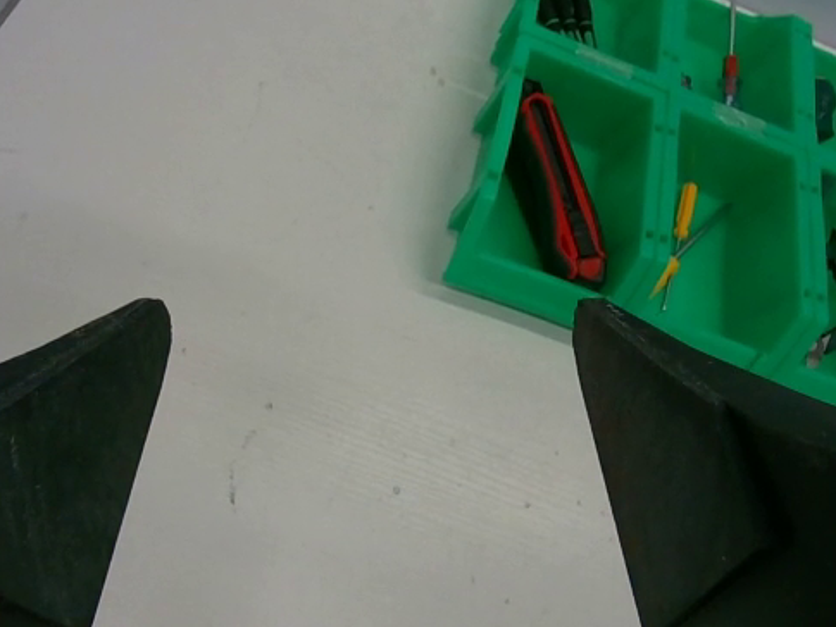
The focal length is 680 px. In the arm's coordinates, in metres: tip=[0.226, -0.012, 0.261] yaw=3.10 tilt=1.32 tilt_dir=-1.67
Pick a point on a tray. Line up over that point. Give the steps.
Tray: pixel (486, 273)
Going straight down, the gripper lands at: (276, 459)
Offset right in the image ≈ 0.122 m
Offset up in the image ≈ 0.113 m
Image right, in the arm's axes = (cos(yaw), sin(yaw)) = (cos(3.10), sin(3.10)) = (-0.999, 0.042)
Image up, in the arm's axes = (-sin(yaw), cos(yaw)) = (-0.042, -0.999)
Move = offset right * image right + offset up * image up = 0.122 * (-0.999, 0.042) + 0.113 * (-0.042, -0.999) = (-0.127, -0.108) m
Target = tip + move = (0.226, -0.012) + (-0.127, -0.108) = (0.099, -0.120) m
Distance to move = sqrt((-0.127)^2 + (-0.108)^2) = 0.167 m
Lined up to begin with (within 0.02 m)? 0.167 >= 0.02, so no
